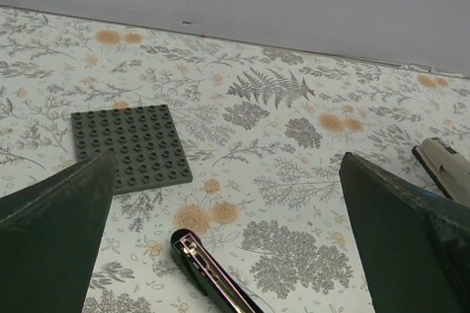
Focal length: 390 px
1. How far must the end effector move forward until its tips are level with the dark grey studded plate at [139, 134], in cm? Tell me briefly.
22 centimetres more.
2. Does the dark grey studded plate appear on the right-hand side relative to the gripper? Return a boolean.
False
